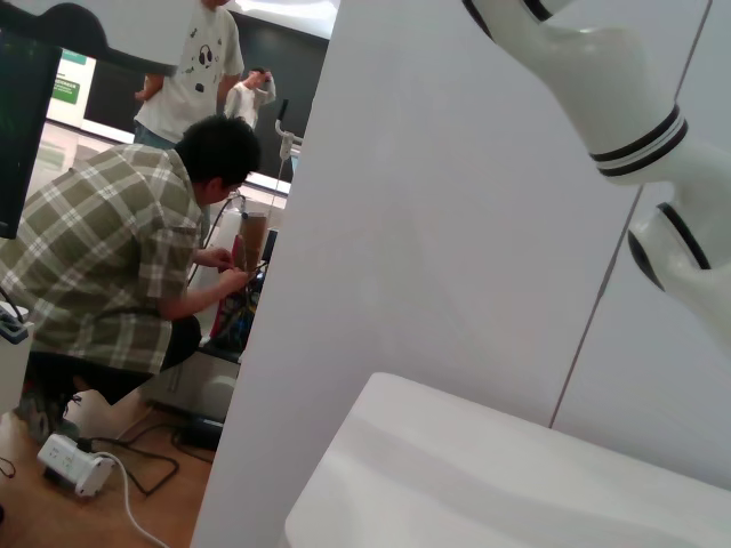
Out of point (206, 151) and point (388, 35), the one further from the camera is point (206, 151).
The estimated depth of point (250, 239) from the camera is 2.228 m.
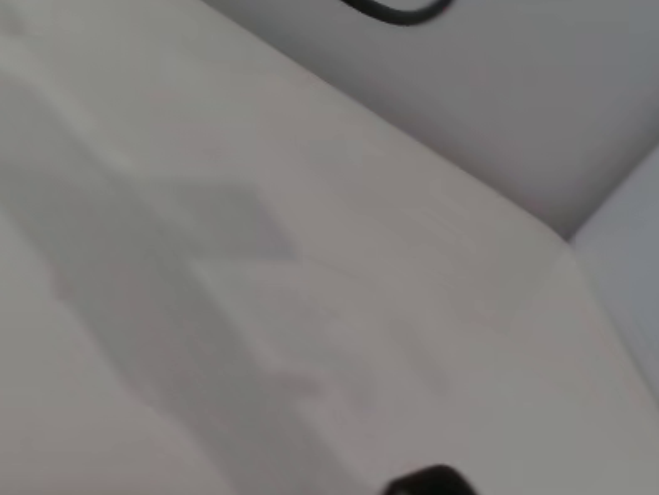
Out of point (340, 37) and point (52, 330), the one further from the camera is point (340, 37).
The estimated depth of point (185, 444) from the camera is 0.334 m.
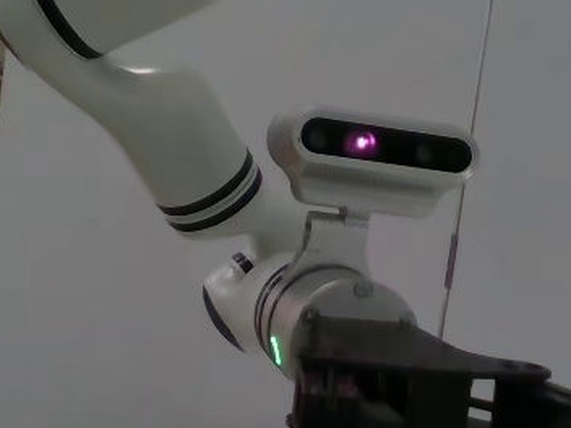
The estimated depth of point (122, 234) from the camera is 0.786 m.
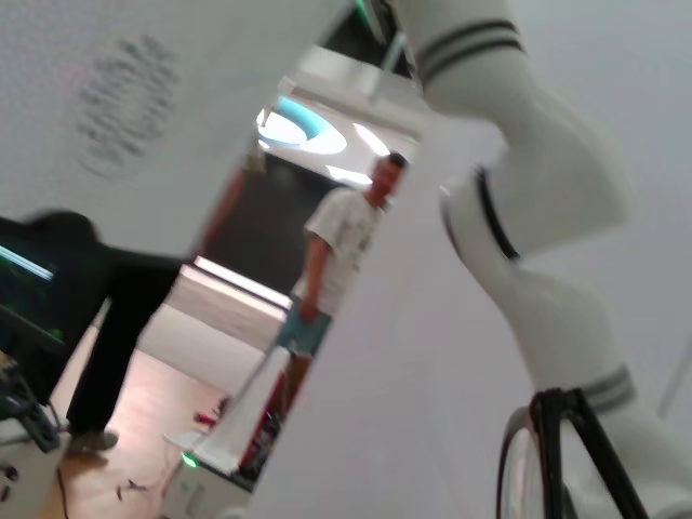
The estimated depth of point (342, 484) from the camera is 0.765 m.
